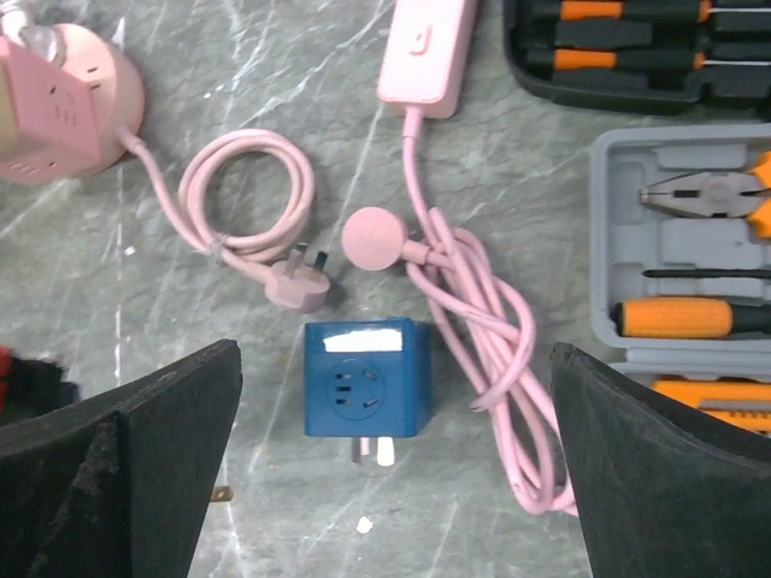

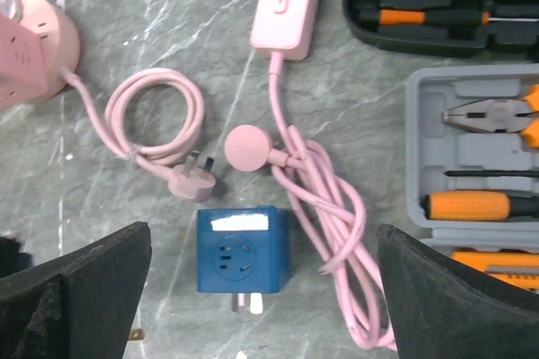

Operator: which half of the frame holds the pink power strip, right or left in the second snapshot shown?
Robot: left
